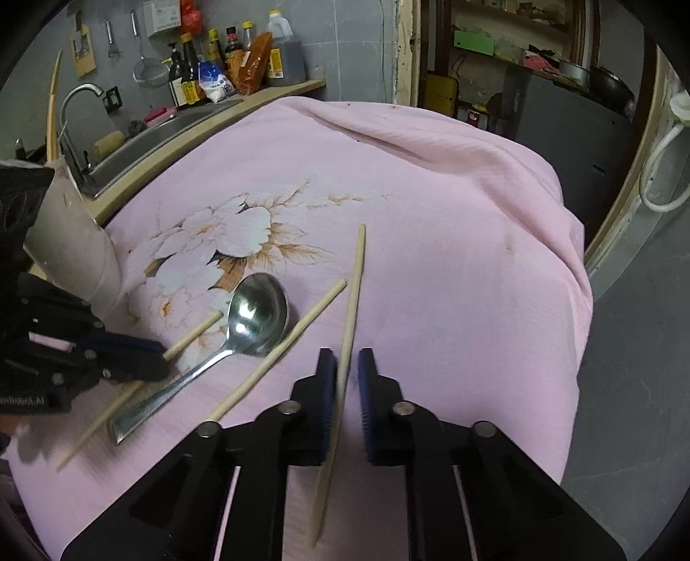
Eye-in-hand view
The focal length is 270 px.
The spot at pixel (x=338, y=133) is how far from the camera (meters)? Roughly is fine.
approximately 0.27 m
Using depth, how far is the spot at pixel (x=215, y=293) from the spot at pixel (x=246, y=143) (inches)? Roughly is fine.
approximately 9 in
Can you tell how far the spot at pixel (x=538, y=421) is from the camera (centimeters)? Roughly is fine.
approximately 9 cm
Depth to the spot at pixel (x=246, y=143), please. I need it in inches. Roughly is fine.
approximately 11 in
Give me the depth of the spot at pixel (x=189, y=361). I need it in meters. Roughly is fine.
approximately 0.13 m
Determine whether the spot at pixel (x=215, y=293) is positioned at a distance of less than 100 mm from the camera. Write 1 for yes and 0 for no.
0
